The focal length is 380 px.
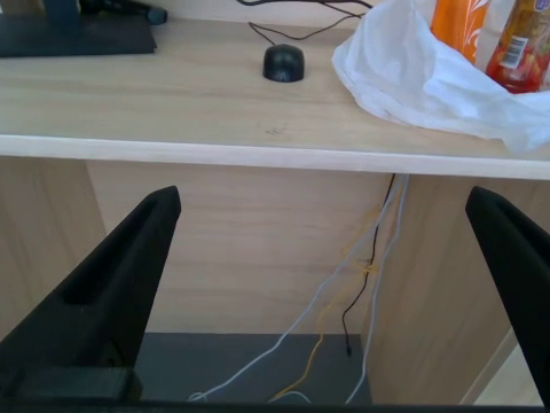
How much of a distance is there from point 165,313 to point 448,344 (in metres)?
0.875

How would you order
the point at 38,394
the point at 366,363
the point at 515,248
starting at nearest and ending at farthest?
the point at 38,394 < the point at 515,248 < the point at 366,363

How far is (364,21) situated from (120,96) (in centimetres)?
28.5

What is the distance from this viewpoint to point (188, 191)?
0.912m

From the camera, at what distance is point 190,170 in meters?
0.882

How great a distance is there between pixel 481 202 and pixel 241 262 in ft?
3.152

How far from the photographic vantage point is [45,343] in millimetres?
72

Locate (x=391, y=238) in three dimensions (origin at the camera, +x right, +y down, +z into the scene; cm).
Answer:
(29.7, 8.2, 93.4)

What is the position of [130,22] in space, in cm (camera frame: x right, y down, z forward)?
(-22.0, -28.0, 58.6)

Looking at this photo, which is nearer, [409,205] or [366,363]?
[409,205]

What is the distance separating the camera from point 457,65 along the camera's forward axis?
0.915 feet

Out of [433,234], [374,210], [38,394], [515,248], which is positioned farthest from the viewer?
[374,210]

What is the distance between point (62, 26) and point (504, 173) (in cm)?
59.6

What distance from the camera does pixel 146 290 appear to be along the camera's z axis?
103mm

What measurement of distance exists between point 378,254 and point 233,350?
0.559m

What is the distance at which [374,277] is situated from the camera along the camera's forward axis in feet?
3.388

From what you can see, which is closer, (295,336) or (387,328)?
(387,328)

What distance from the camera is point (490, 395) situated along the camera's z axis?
56.4 cm

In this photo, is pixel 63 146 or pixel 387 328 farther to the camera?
pixel 387 328

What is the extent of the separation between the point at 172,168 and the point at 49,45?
0.406m

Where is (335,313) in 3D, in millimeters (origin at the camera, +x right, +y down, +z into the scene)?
(190, 339, 1157)

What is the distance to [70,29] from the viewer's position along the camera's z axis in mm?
544

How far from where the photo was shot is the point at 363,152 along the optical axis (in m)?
0.312
